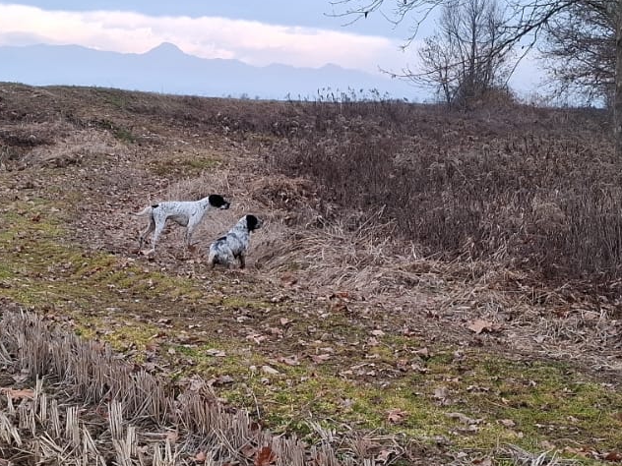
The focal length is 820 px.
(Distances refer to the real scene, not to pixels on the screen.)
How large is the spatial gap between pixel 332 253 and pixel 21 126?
12.5 meters

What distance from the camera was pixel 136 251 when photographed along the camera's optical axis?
9.59 metres

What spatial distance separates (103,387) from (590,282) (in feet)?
14.2

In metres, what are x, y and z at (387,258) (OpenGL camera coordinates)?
(0.77, -0.27, -8.44)

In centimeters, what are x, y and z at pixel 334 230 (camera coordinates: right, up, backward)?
(26, 1, -960)

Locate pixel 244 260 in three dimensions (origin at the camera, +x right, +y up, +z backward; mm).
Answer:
(-747, -313, -9168)

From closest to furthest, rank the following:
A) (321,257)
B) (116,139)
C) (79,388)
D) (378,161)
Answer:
(79,388) → (321,257) → (378,161) → (116,139)

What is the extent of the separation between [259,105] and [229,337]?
22807 mm

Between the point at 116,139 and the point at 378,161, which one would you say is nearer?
the point at 378,161

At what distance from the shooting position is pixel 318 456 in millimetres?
3813

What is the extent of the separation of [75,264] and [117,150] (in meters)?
9.48

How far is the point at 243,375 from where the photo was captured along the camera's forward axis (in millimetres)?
5194

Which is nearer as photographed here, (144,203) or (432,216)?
(432,216)

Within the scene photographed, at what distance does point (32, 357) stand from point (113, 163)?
38.7 ft

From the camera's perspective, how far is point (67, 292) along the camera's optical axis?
23.9 ft

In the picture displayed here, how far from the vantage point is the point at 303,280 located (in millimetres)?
8194

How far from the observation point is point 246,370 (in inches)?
208

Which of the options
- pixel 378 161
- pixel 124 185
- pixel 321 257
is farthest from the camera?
pixel 124 185

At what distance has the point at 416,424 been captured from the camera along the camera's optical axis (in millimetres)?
4488

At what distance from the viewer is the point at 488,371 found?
17.9ft

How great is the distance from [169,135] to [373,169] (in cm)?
1185

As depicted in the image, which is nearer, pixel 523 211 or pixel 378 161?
pixel 523 211

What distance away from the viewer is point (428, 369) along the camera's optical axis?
5496 millimetres
